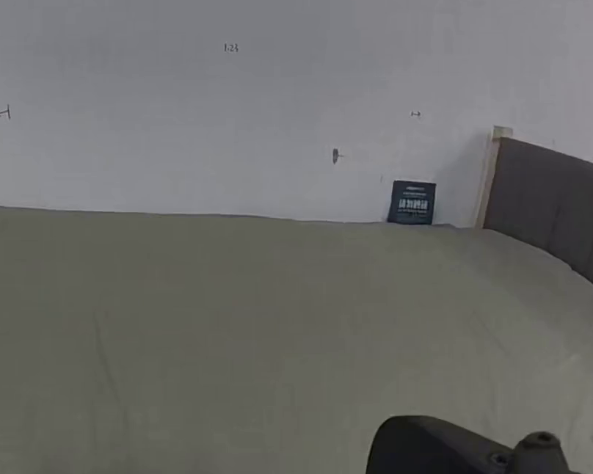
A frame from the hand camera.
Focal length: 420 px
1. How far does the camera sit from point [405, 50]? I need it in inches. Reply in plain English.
The estimated depth of point [405, 50] from the camera is 47.8 in.
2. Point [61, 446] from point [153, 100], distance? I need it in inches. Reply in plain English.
As the crow flies, point [61, 446] to point [153, 100] is 36.6 in.
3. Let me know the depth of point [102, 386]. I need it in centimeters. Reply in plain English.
From the viewpoint of this photo, point [102, 386] is 42.9 cm away.
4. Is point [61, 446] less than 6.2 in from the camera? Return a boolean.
false
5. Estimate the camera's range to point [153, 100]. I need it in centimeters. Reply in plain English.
The camera is separated from point [153, 100] by 103.5 cm.
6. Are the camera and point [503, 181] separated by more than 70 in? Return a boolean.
false
